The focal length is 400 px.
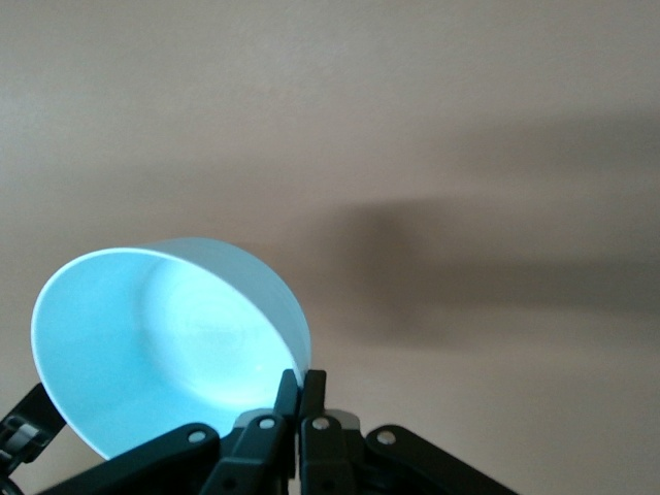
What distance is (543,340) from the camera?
0.287 metres

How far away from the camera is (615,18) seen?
21.0 centimetres

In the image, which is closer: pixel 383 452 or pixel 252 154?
pixel 383 452

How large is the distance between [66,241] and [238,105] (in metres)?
0.252

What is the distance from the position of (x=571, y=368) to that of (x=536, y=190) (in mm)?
137

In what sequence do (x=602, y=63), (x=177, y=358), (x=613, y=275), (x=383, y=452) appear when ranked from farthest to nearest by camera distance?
(x=613, y=275) > (x=602, y=63) > (x=177, y=358) > (x=383, y=452)

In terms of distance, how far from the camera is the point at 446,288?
0.972 feet

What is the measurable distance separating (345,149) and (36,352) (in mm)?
210

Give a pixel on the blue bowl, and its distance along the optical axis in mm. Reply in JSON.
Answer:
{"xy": [166, 345], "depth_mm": 198}

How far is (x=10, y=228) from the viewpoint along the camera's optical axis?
0.426 metres

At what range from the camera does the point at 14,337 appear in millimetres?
495

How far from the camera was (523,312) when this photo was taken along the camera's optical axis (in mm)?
284

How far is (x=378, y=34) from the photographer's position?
0.815ft

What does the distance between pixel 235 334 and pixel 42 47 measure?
318 millimetres

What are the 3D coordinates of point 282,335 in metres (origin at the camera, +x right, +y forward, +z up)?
(-0.017, 0.138, -0.030)

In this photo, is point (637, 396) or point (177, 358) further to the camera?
point (637, 396)

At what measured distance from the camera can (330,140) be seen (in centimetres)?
28.3

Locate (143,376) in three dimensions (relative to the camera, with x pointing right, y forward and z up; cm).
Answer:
(-9.2, 19.2, -6.2)
